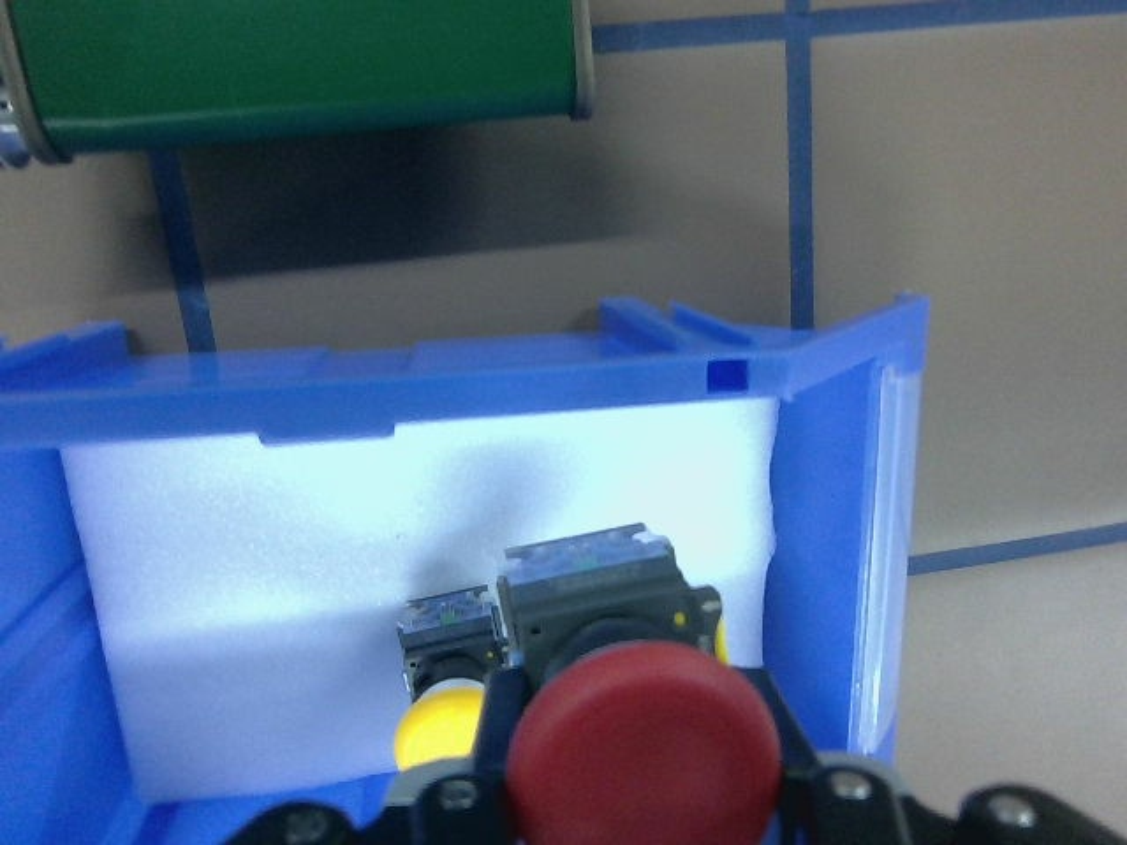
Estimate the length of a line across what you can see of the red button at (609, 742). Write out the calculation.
True size ≈ 4.0 cm
Edges: (511, 742), (779, 742)
Size in pixels = 779 - 511 = 268 px
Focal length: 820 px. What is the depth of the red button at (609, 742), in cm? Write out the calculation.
Distance from the camera = focal length × true size / size in pixels = 820 × 4.0 / 268 = 12.2 cm
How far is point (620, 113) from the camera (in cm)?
30.9
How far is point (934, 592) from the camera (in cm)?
37.9
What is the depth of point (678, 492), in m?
0.318
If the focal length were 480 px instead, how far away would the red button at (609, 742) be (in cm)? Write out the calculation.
Distance from the camera = focal length × true size / size in pixels = 480 × 4.0 / 268 = 7.2 cm
